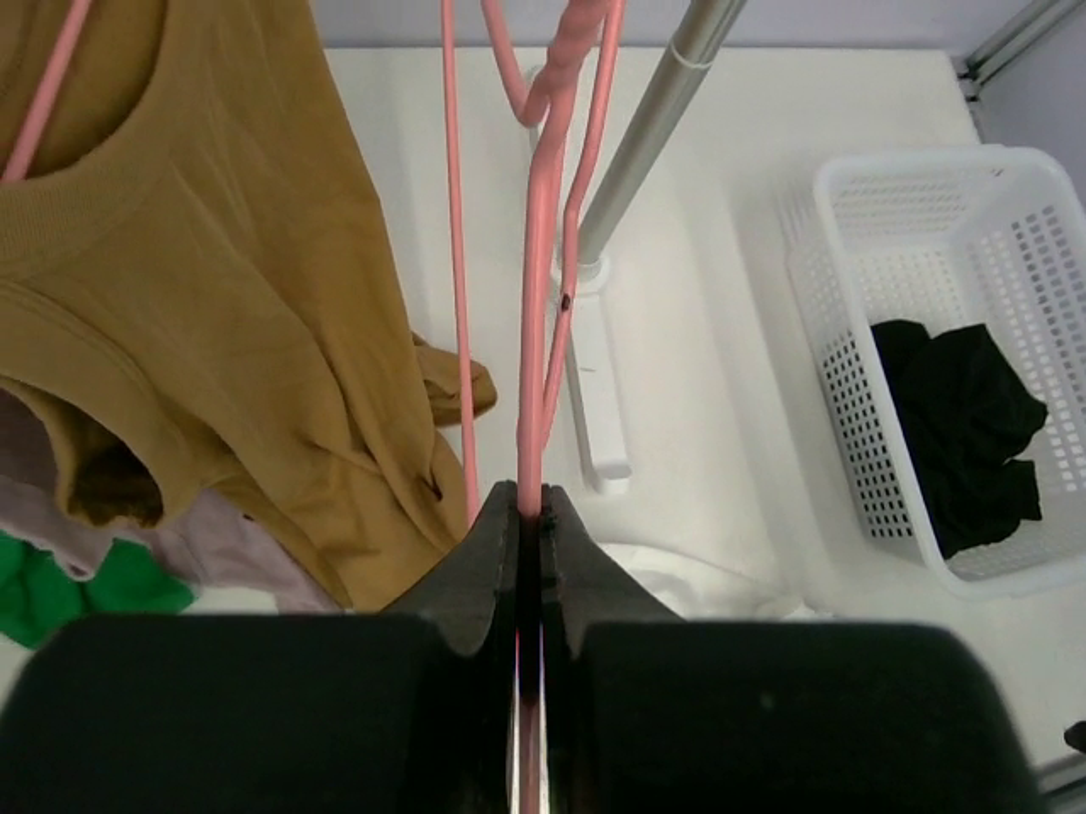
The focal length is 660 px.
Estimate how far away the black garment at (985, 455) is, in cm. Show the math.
True size ≈ 16.8 cm
Edges: (947, 333), (1009, 532)
Size in the image = √((1009 - 947)² + (532 - 333)²) = 208 px
Distance from the camera = focal length · true size / size in the image = 660 · 16.8 / 208 = 53.3 cm
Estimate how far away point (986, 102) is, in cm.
76.9
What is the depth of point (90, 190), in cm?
19.1
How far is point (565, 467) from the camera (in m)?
0.513
